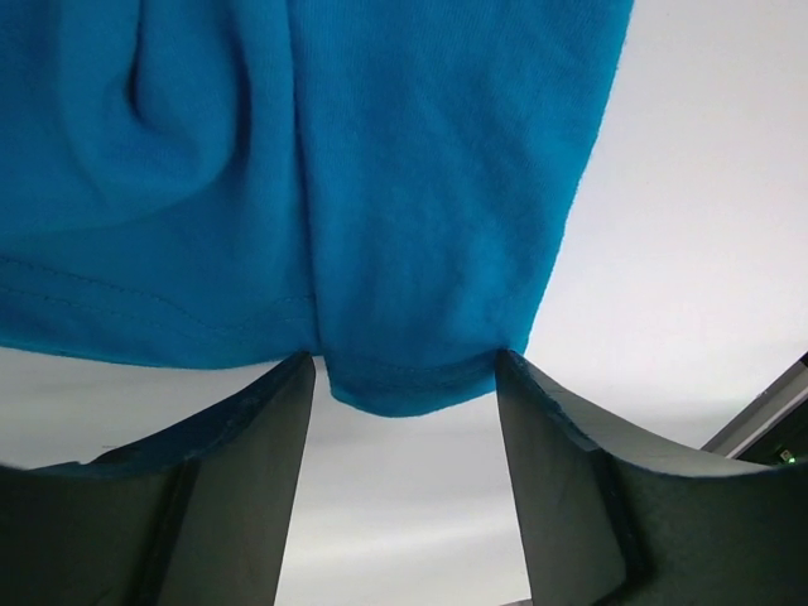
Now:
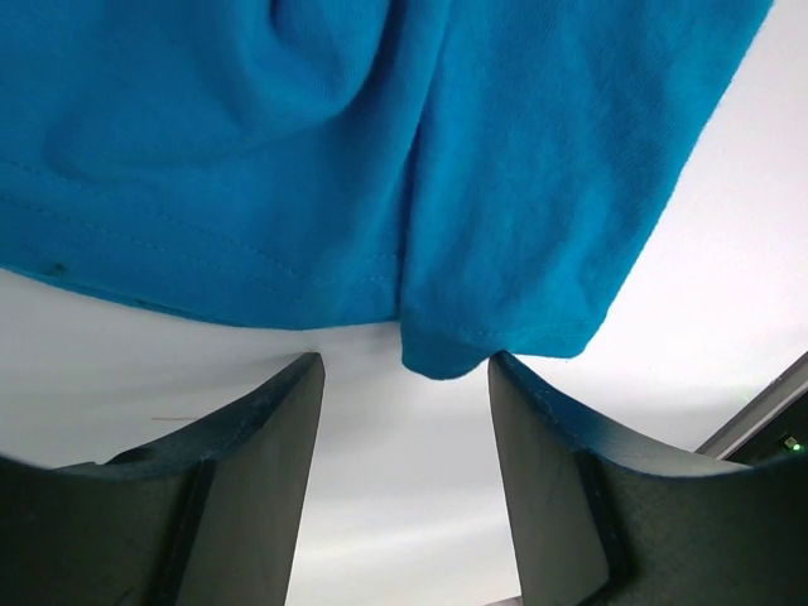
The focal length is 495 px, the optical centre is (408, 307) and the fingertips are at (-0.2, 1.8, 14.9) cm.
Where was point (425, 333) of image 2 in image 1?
[345, 370]
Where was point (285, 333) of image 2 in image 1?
[208, 372]
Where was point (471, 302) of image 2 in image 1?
[384, 341]
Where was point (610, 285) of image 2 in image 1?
[520, 322]
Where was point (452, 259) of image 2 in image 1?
[360, 302]
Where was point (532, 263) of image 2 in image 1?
[434, 306]
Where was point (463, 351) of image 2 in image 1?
[384, 387]
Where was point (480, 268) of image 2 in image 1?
[387, 310]
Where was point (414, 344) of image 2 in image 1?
[338, 379]
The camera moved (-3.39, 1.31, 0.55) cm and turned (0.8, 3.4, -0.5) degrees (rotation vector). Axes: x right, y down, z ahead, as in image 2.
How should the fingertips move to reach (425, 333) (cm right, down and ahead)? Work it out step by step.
Same point in image 1: (345, 370)
Lens distortion: small
Corrected for the turn = (345, 370) rotated by (-0.8, -3.4, 0.5) degrees = (314, 377)
Parallax in x = 314 − 425 = -111 px
Pixels from centre = 314 − 408 = -94 px
Depth = (focal length × move right − pixels from centre × move ahead) / parallax = (495 × (-3.39) − (-94) × 0.55) / (-111) = (-1678.05 − (-51.7)) / (-111) = -1626.35 / (-111) = 14.7 cm
Right of the camera = (x − centre x) × depth / focal length = (425 − 408) × 14.7 / 495 = 0.5 cm
Down from the camera = (y − centre y) × depth / focal length = (333 − 307) × 14.7 / 495 = 0.8 cm
Offset = (right, down, depth) − fingertips = (0.5, 0.8, 14.7) − (-0.2, 1.8, 14.9) = (0.7, -1.0, -0.2) cm
Is that point where the fingertips would close? maybe
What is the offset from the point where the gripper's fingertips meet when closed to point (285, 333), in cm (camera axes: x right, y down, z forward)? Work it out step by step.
Same point in image 1: (208, 372)
Lens distortion: small
Corrected for the turn = (208, 372) rotated by (-0.8, -3.4, 0.5) degrees = (172, 379)
Parallax in x = 172 − 285 = -113 px
Pixels from centre = 172 − 408 = -236 px
Depth = (focal length × move right − pixels from centre × move ahead) / parallax = (495 × (-3.39) − (-236) × 0.55) / (-113) = (-1678.05 − (-129.8)) / (-113) = -1548.25 / (-113) = 13.7 cm
Right of the camera = (x − centre x) × depth / focal length = (285 − 408) × 13.7 / 495 = -3.4 cm
Down from the camera = (y − centre y) × depth / focal length = (333 − 307) × 13.7 / 495 = 0.7 cm
Offset = (right, down, depth) − fingertips = (-3.4, 0.7, 13.7) − (-0.2, 1.8, 14.9) = (-3.2, -1.1, -1.2) cm
Is that point where the fingertips would close? maybe
